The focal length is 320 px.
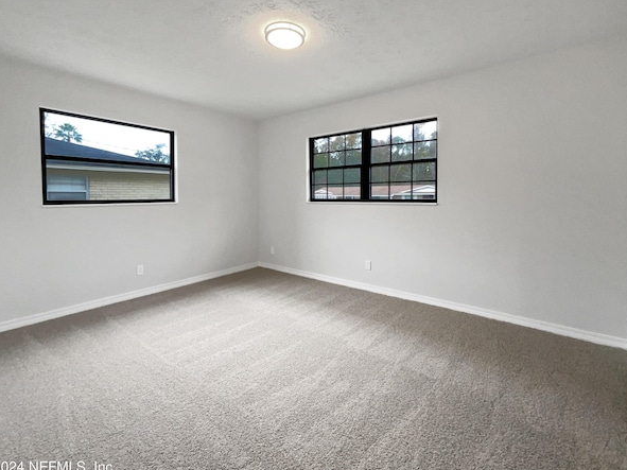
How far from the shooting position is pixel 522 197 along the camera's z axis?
3.07 metres

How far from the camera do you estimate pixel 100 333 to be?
3.06m

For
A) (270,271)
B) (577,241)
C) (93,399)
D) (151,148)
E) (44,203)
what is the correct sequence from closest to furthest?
(93,399)
(577,241)
(44,203)
(151,148)
(270,271)

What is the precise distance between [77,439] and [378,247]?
11.2 ft

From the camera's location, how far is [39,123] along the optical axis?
3.31 meters

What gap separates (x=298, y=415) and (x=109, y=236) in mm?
3281

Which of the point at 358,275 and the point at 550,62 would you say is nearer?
the point at 550,62

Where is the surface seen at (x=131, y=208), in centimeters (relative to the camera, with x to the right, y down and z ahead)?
(-231, -34, 408)

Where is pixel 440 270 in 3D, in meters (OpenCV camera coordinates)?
(1.49, 0.41, 3.68)

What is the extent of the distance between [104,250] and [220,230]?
1680mm

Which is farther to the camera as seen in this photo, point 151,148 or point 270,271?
point 270,271

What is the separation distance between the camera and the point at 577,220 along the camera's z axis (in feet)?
9.16

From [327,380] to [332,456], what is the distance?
2.22ft

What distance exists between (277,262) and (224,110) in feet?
8.50

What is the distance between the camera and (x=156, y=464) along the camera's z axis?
1.55 metres

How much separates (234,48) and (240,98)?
1465 mm

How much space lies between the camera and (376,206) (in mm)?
4225

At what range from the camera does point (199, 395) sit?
6.89ft

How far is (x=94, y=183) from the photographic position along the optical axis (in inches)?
151

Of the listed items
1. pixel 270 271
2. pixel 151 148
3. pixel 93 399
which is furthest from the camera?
pixel 270 271

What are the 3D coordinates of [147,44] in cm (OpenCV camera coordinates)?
(-143, -166, 279)

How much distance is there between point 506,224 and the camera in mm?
3179

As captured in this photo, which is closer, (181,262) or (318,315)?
(318,315)
